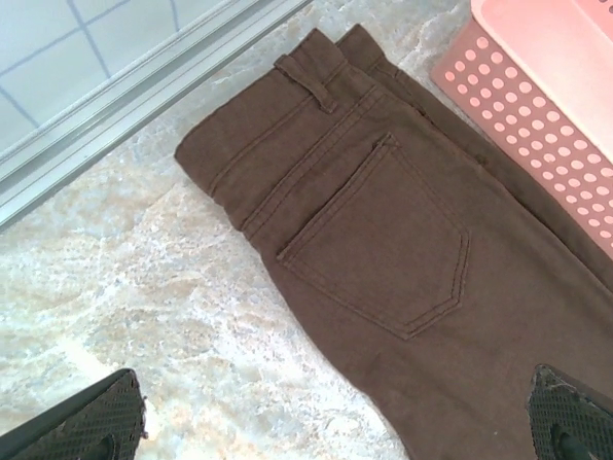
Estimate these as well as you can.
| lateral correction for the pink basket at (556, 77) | right |
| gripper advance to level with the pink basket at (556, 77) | 0.352 m |
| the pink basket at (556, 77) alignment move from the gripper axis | right 0.217 m / up 0.048 m |
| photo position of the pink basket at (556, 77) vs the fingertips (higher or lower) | higher |
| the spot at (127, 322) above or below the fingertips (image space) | above |
